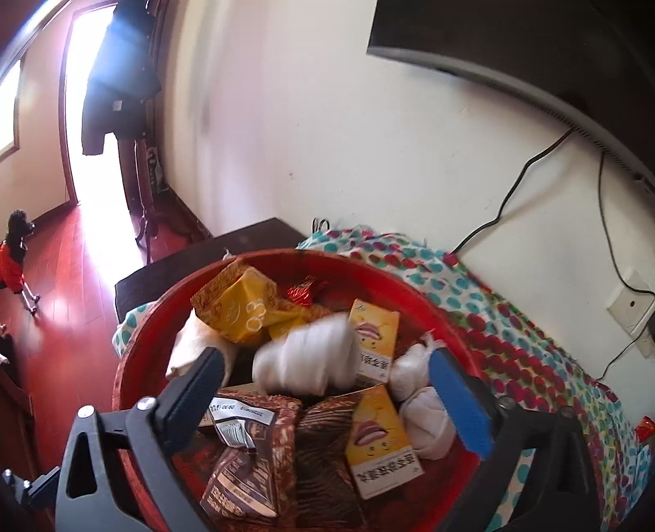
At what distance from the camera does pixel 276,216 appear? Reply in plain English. In this image, the depth of pixel 276,216 is roughly 741 mm.
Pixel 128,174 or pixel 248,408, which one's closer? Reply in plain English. Of pixel 248,408 and pixel 128,174, the shallower in depth is pixel 248,408.
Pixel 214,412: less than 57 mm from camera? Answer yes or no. no
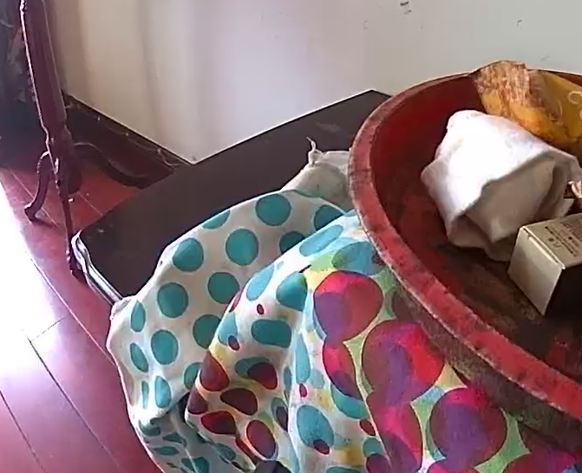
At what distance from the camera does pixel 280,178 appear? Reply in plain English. In this image, the depth of pixel 280,178 is roughly 582 mm.
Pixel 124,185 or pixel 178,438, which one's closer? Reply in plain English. Of pixel 178,438 and pixel 124,185, the shallower in depth is pixel 178,438.
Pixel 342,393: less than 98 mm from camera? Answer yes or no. no
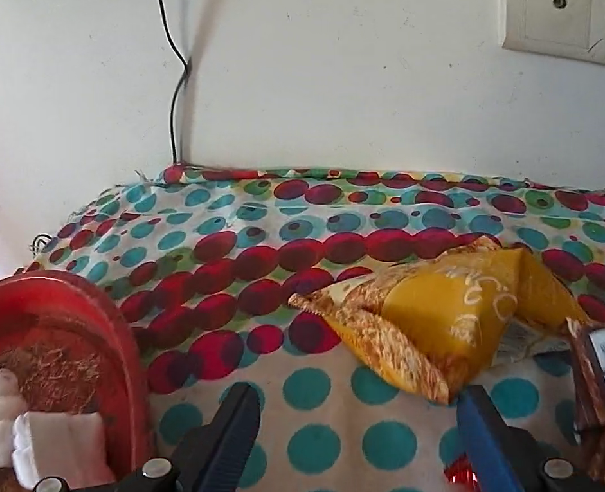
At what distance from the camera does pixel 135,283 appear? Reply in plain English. In this image, the depth of pixel 135,283 is roughly 277 mm.
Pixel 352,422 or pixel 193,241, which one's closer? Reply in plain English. Of pixel 193,241 and pixel 352,422, the shallower in depth is pixel 352,422.
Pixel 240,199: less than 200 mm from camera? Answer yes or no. no
